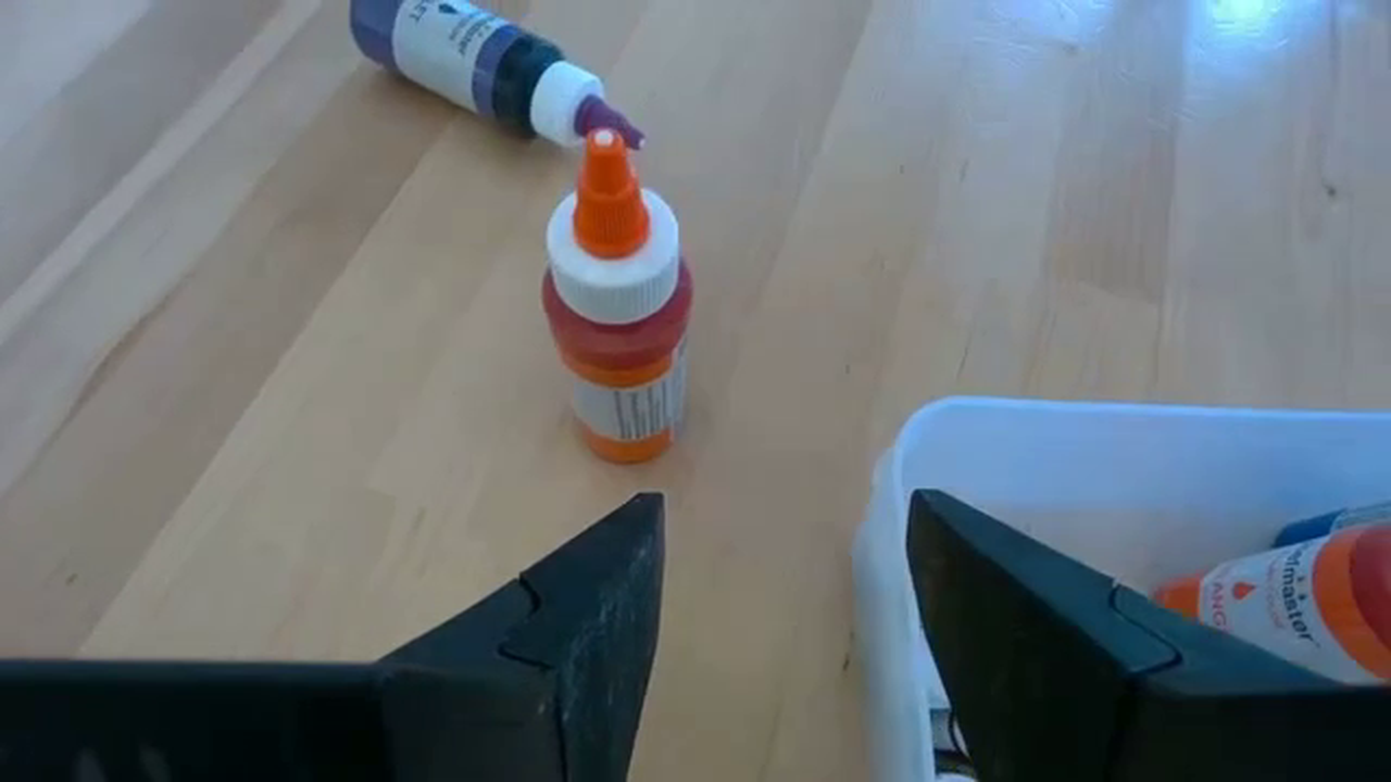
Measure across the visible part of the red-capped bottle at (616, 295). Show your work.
Real size ≈ 3.2 cm
Edges: (544, 295), (692, 295)
Size in pixels = 692 − 544 = 148 px
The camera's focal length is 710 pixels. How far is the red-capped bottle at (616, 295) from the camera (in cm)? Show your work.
Depth = focal length × real size ÷ size in pixels = 710 × 3.2 ÷ 148 = 15.4 cm
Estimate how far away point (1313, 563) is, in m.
0.163
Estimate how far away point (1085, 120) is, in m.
0.300
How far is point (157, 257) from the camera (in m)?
0.241
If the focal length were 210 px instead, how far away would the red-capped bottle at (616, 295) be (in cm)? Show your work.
Depth = focal length × real size ÷ size in pixels = 210 × 3.2 ÷ 148 = 4.5 cm
